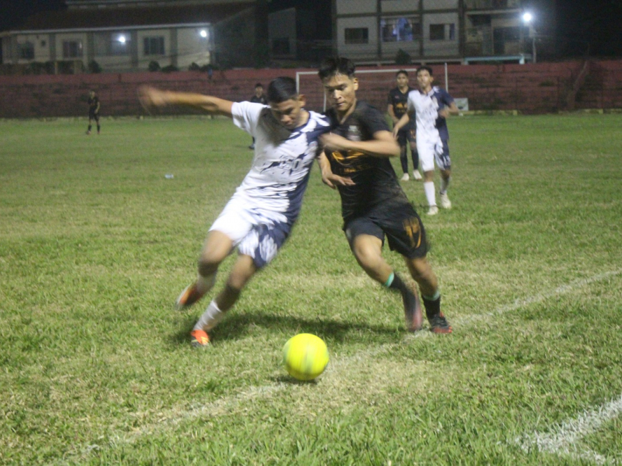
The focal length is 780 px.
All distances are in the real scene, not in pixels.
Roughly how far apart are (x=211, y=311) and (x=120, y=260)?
3.10 m

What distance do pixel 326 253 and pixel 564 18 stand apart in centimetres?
5459

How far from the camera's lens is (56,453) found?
354 cm

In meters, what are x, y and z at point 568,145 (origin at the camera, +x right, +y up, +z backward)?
(6.94, 2.37, -20.99)

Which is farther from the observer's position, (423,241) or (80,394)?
(423,241)

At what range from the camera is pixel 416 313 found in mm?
5274

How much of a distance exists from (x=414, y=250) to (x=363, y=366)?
0.93 meters

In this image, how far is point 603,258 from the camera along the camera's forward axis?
737 cm

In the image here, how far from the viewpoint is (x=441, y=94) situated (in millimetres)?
10822

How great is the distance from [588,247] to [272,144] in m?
4.30

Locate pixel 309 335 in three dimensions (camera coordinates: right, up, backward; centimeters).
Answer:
(-1, -58, -443)

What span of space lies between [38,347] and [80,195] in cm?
833

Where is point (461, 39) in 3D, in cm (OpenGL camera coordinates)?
(1072, 1382, -5567)

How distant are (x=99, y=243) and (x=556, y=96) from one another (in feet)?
120

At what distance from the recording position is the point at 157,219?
1043cm

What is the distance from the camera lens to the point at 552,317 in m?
5.51

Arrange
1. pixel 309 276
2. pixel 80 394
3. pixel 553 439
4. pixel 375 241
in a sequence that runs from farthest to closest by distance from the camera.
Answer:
pixel 309 276 > pixel 375 241 > pixel 80 394 > pixel 553 439

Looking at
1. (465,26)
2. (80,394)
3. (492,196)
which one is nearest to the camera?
(80,394)

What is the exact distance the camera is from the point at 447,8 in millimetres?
55904

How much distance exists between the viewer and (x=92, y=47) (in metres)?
63.3

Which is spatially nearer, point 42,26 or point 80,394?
point 80,394

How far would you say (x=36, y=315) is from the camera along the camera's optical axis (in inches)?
234
